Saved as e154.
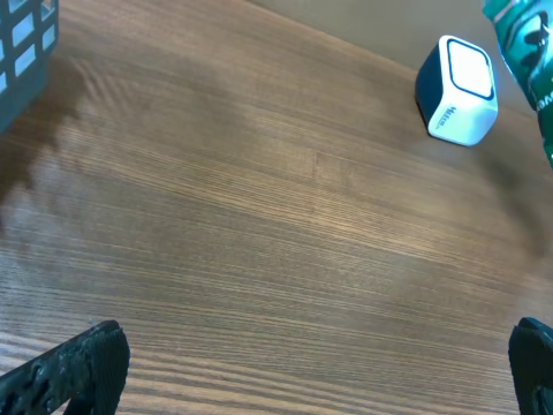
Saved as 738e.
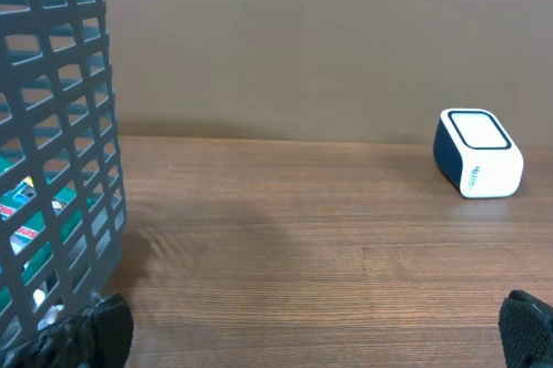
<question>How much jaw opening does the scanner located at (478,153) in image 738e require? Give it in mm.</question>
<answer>About 118 millimetres</answer>
